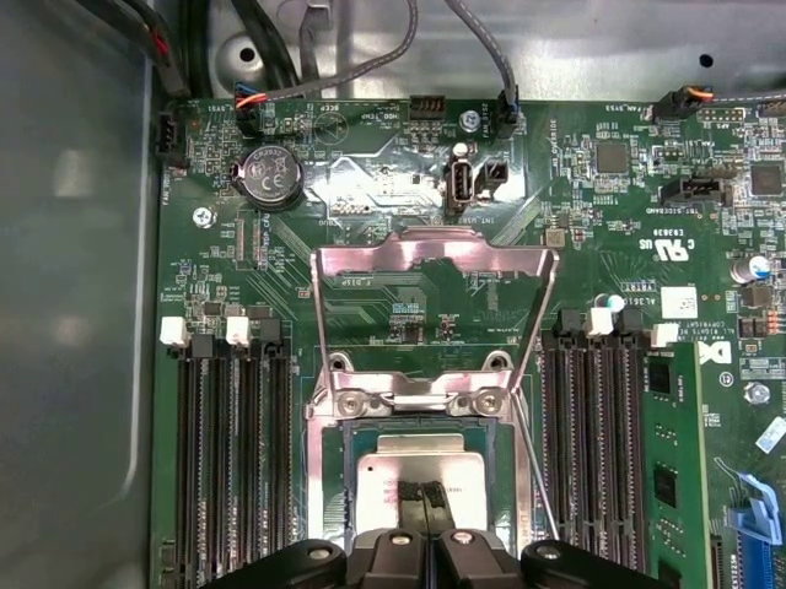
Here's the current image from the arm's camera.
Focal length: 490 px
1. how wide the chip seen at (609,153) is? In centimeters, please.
1.1
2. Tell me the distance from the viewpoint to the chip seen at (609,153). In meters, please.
0.176
